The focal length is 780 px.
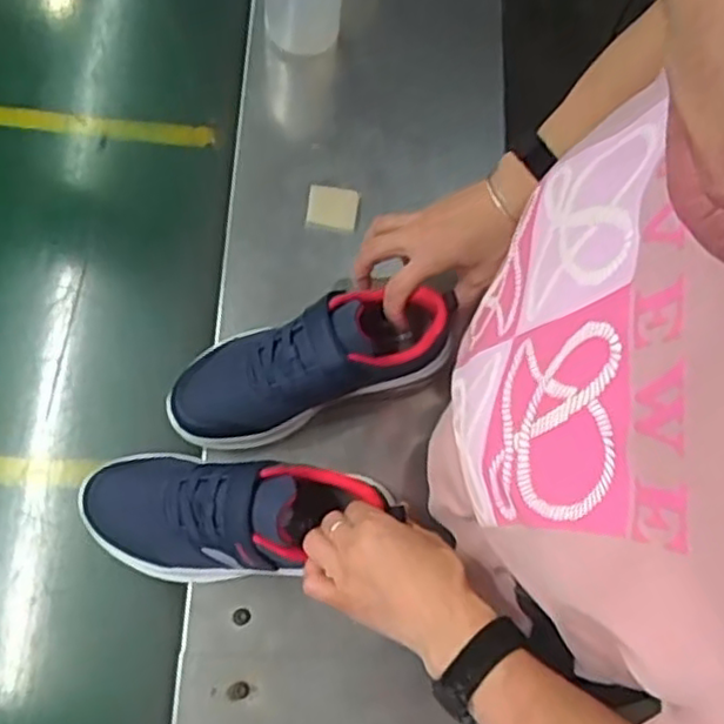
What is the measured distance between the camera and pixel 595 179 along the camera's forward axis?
14.63 inches

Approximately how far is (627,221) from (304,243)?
1.491 feet

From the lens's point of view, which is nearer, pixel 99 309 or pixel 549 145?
pixel 549 145

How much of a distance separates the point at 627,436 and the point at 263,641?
1.392 ft

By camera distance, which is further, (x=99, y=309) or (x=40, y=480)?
(x=99, y=309)

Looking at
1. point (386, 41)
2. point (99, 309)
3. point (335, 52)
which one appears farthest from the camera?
point (386, 41)

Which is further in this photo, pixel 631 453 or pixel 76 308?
pixel 76 308

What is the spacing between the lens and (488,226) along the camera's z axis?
1.993ft

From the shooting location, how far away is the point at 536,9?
1.985 metres

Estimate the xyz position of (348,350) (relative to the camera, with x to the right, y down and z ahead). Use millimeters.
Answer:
(-10, -9, 602)

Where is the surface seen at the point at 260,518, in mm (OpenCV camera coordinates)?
(-72, 111, 547)

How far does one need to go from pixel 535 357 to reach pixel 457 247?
10.32 inches

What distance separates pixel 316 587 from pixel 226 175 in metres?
0.456

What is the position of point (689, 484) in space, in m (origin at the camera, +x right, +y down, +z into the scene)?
(0.108, 0.041, 0.257)

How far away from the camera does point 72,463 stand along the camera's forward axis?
68.0cm

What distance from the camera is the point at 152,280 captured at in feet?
2.574

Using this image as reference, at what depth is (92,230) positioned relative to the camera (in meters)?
0.768

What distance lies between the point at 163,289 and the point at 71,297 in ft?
0.315

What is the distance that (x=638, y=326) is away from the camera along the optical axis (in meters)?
0.298

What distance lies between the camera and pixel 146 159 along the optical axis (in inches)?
31.14

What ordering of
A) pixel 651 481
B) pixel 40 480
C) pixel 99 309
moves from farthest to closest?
pixel 99 309 > pixel 40 480 > pixel 651 481

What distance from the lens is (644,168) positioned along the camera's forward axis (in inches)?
13.07
